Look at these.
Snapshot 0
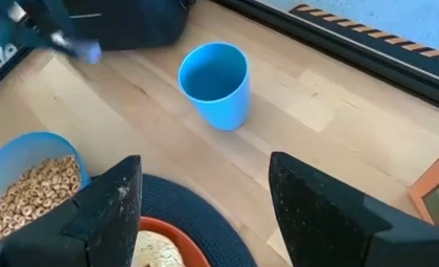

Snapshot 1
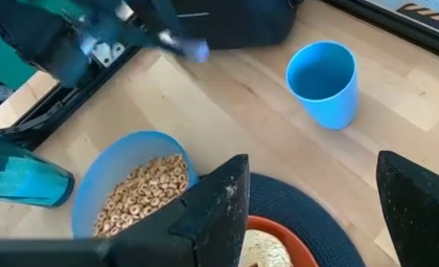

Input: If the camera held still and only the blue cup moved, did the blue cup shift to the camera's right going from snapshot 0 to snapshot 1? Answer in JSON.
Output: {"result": "yes"}
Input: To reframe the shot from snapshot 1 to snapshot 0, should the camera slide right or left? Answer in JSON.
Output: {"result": "right"}
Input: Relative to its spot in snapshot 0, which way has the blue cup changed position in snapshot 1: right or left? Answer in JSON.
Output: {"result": "right"}
